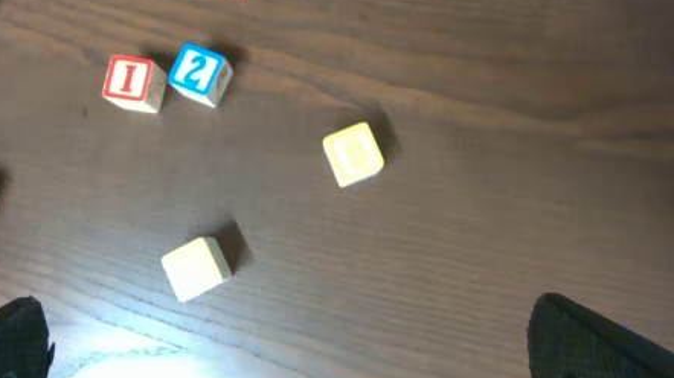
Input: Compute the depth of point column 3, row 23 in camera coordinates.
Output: 35 cm
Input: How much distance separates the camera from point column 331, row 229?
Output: 33 cm
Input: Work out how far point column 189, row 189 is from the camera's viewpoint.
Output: 33 cm
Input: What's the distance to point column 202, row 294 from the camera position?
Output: 33 cm
